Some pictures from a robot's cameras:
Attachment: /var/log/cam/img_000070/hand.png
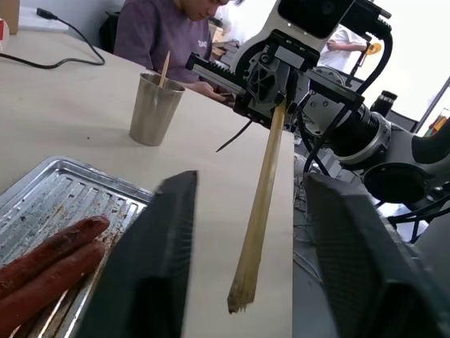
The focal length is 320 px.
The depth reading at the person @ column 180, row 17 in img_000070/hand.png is 117 centimetres.
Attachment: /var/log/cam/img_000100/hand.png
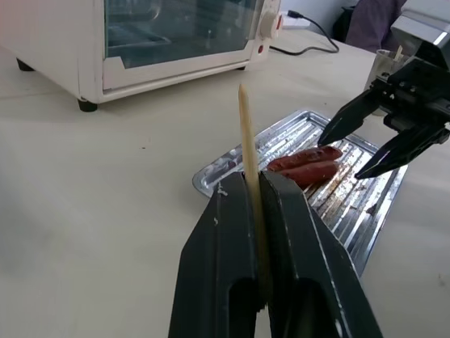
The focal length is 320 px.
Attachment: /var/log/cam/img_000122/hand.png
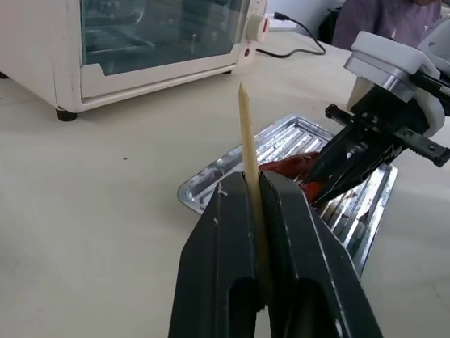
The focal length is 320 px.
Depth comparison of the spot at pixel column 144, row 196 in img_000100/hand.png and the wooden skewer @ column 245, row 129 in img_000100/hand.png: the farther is the spot at pixel column 144, row 196 in img_000100/hand.png.
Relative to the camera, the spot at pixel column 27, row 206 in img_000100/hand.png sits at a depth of 21 centimetres.
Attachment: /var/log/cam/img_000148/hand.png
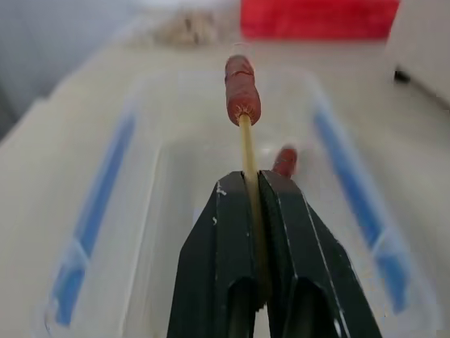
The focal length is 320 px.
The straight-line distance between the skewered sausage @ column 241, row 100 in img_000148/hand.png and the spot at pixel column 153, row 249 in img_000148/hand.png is 13 centimetres.
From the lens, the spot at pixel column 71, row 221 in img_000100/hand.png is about 21 centimetres away.
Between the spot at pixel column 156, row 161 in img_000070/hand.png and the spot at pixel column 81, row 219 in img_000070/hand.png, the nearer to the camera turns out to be the spot at pixel column 81, row 219 in img_000070/hand.png.
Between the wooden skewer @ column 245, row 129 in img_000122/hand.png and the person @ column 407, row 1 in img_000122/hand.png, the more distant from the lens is the person.
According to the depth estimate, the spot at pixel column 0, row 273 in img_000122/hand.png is 17 centimetres from the camera.
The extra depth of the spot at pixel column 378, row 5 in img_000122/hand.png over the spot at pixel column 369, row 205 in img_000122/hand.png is 81 centimetres.
